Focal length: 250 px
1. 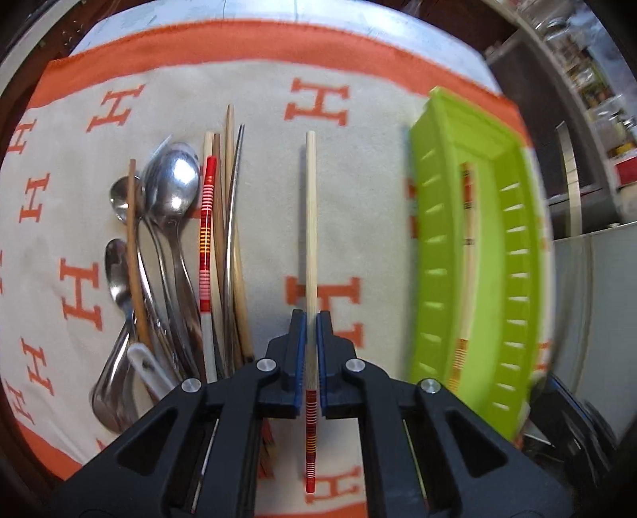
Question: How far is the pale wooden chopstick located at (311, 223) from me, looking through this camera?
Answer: 13.2 cm

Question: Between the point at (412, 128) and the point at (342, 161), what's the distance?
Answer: 6.6 cm

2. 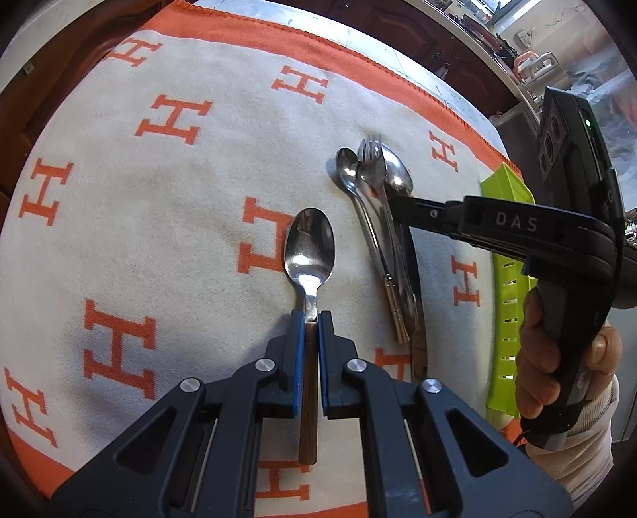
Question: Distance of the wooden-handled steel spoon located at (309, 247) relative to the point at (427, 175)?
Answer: 15.2 cm

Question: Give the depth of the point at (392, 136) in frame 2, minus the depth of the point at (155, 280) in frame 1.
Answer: 8.8 cm

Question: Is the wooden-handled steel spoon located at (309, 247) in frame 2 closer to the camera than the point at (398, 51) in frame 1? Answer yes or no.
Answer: Yes

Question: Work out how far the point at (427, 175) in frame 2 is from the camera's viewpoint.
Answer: 21.1 cm

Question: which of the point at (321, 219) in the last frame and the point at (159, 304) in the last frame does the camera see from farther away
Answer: The point at (321, 219) in the last frame

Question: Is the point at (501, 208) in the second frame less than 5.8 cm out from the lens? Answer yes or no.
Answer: No

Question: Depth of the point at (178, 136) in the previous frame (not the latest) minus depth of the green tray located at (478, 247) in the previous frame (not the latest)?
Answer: -3.3 cm

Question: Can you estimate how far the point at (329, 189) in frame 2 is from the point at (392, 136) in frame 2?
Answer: 10.3 cm

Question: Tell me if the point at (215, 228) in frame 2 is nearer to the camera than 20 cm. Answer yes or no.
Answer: Yes

